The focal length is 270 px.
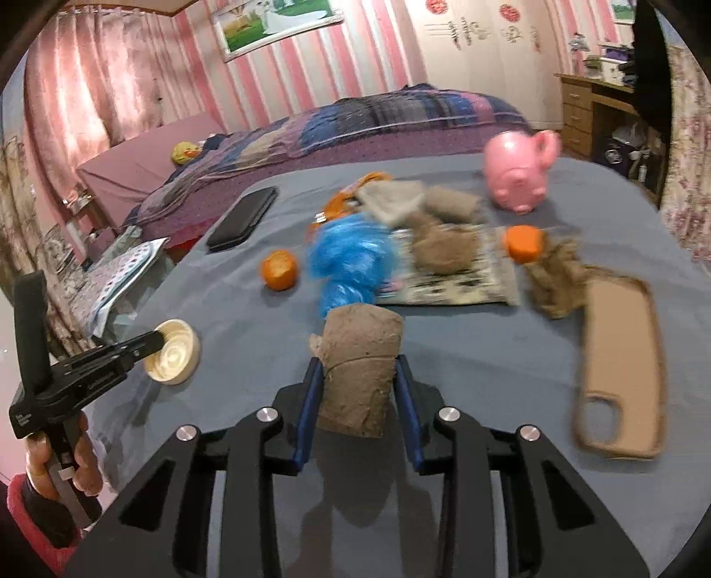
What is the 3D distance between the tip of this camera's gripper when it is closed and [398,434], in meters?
0.04

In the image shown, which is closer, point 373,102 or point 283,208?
point 283,208

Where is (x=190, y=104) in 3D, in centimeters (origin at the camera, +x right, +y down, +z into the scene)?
(-179.7, -203.7, 203.8)

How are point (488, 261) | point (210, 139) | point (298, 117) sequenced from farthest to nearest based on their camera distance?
point (210, 139) > point (298, 117) > point (488, 261)

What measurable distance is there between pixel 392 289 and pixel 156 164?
2236mm

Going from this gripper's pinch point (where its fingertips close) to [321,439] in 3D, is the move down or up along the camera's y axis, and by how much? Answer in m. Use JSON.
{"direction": "down", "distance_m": 0.048}

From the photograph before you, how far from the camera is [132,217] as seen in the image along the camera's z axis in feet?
3.73

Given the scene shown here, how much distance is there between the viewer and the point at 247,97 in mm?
2285

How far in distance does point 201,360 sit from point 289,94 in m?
3.10

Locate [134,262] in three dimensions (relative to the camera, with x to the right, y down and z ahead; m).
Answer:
(-0.634, -0.083, 0.590)

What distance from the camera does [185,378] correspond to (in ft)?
0.64

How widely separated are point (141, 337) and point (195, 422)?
0.10 meters

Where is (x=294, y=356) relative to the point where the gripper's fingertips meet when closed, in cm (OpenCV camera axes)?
(-4.5, 0.9, 6.0)

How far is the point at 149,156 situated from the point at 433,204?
2.23 m

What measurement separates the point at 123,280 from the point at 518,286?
832 millimetres

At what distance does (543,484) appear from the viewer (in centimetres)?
4.1

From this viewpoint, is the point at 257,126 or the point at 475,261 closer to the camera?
the point at 475,261

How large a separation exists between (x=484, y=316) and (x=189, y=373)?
23.8 centimetres

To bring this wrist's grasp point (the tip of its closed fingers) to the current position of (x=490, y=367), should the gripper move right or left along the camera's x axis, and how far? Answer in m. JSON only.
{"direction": "right", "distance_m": 0.078}

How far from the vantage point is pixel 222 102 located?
227.6 cm

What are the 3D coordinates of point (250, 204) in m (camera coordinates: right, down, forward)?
(-0.173, -0.143, 0.411)

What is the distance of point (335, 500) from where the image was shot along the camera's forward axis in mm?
112

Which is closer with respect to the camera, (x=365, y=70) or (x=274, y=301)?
(x=274, y=301)

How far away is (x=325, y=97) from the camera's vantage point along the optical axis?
238.1cm

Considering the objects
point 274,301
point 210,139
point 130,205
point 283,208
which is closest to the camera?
point 274,301

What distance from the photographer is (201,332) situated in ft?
0.77

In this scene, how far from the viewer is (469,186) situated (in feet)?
0.97
